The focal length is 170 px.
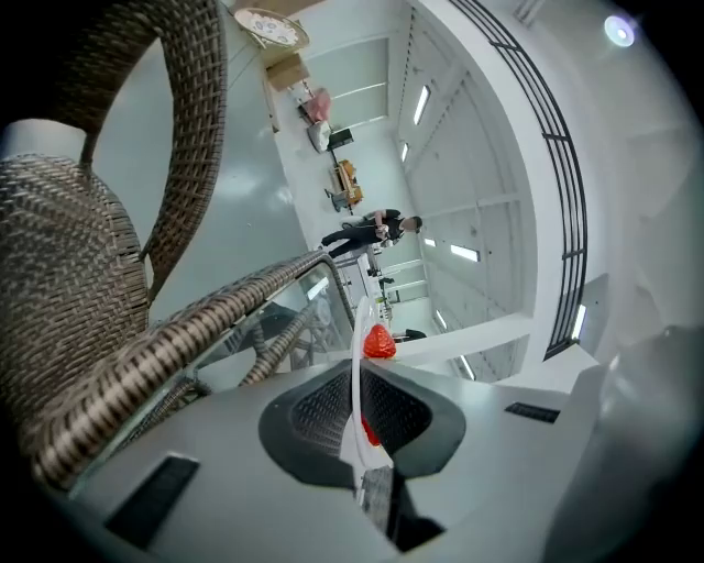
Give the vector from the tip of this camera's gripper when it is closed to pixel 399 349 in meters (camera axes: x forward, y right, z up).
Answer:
(1.604, 0.502, -0.713)

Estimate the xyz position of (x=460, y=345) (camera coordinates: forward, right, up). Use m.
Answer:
(1.525, 1.138, -0.707)

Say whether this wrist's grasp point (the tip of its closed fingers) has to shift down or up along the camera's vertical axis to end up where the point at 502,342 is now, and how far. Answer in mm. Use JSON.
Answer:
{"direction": "down", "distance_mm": 654}

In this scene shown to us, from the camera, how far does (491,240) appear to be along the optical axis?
218.5 cm

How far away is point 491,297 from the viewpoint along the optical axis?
2.51m

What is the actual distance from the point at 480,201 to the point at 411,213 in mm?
3805

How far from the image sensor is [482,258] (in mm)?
2561

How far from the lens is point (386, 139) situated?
4.44 metres

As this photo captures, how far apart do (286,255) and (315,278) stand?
1.12m

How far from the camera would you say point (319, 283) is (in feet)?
0.59

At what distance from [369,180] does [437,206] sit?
8.699 feet

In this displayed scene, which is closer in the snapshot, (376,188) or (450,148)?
(450,148)

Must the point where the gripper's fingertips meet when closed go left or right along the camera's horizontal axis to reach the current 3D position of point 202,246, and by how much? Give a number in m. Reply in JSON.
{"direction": "left", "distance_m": 0.632}

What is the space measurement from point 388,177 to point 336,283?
6.15 metres

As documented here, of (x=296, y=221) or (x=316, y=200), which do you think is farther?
(x=316, y=200)

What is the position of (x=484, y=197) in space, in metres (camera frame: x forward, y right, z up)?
(2.007, 2.014, 1.269)

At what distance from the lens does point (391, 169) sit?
16.316 ft

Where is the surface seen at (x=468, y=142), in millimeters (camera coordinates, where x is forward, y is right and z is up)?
(1797, 1752, 2107)

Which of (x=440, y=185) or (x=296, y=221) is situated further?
(x=440, y=185)

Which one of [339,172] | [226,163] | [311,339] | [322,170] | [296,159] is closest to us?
[311,339]

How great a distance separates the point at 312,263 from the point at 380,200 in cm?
611.0

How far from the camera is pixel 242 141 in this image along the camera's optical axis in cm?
81.6

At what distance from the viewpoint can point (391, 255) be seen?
618.3 centimetres

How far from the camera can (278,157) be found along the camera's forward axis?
1292mm

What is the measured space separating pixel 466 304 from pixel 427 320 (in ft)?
8.15

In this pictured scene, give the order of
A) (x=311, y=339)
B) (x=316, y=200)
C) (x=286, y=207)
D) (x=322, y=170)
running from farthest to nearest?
(x=322, y=170), (x=316, y=200), (x=286, y=207), (x=311, y=339)

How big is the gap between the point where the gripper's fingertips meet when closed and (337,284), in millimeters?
128
